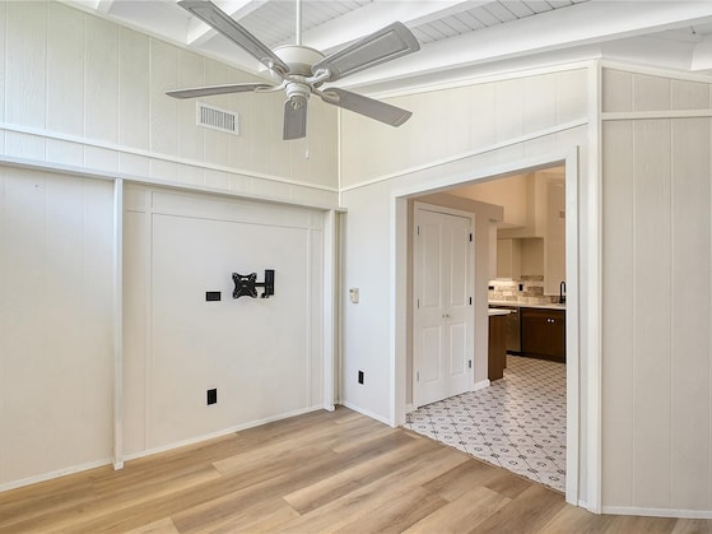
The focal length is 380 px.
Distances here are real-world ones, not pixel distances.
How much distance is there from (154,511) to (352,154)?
3.42 m

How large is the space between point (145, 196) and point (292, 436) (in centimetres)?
235

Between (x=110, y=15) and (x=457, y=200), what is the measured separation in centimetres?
364

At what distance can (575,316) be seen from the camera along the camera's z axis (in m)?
2.44

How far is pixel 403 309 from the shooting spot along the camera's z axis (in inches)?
143

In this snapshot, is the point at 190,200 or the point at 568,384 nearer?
the point at 568,384

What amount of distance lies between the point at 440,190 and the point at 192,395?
108 inches

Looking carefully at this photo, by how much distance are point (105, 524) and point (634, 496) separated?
10.3 feet

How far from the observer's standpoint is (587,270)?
94.2 inches

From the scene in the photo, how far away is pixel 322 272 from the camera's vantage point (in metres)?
4.08

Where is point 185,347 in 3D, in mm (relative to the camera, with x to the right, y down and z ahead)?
(-1426, 669, 3145)

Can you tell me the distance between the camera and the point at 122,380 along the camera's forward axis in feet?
9.24

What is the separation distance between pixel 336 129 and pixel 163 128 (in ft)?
5.91

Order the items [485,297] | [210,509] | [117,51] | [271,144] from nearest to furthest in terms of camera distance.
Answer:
[210,509]
[117,51]
[271,144]
[485,297]

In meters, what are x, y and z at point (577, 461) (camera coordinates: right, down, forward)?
(1.38, 1.22, 2.41)

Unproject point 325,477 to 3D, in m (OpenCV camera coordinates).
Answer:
(-0.22, 1.49, 2.69)

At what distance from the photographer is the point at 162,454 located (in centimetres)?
297

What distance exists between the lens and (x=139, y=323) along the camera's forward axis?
115 inches

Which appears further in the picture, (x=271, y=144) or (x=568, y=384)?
(x=271, y=144)

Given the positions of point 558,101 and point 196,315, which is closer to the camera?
point 558,101

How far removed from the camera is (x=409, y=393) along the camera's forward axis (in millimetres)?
3957

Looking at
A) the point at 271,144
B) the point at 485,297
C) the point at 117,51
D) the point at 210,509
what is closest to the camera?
the point at 210,509

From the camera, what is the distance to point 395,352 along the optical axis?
3.58 meters
